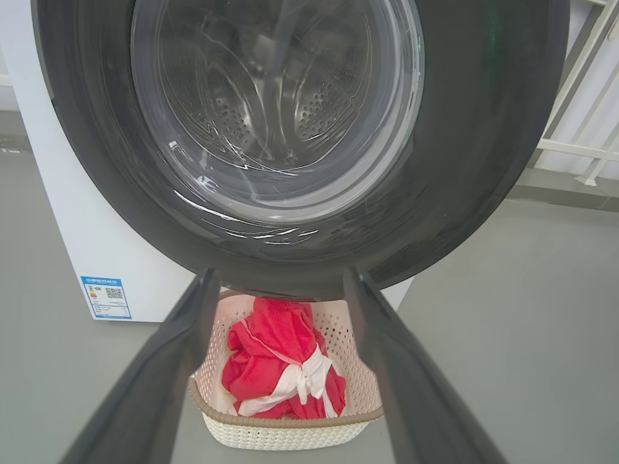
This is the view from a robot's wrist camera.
distance camera to the point at [557, 131] = 145 cm
nearer to lens (the point at [59, 419] / the point at [605, 65]) = the point at [59, 419]
camera-to-point at [75, 122] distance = 33 cm
nearer the camera, the point at [380, 72] or the point at [551, 171] = the point at [380, 72]
the point at [249, 96] depth estimate = 42 cm
the point at [380, 72] to the point at [605, 65] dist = 151 cm
3D distance between the point at [75, 122] and the point at [557, 131] = 180 cm
